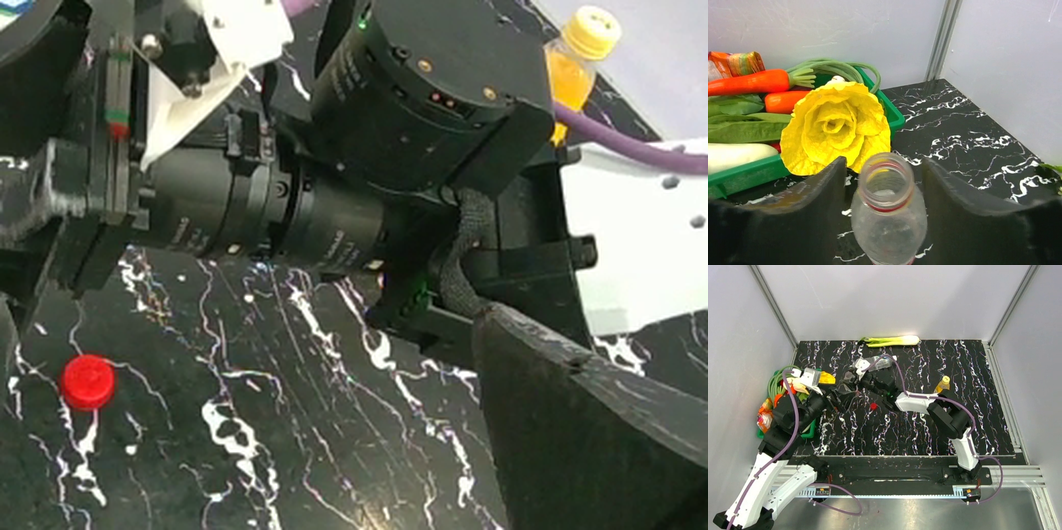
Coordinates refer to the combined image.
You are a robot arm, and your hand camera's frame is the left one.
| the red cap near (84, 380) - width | 32 millimeters. |
